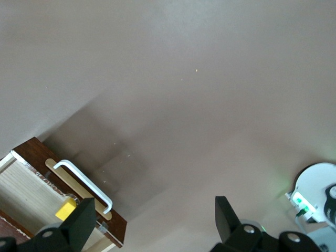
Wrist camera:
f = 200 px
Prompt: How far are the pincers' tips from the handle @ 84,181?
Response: Around 0.357 meters to the handle @ 84,181.

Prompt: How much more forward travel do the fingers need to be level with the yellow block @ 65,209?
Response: It's 0.281 meters.

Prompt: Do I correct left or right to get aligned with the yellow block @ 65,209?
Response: The yellow block @ 65,209? left.

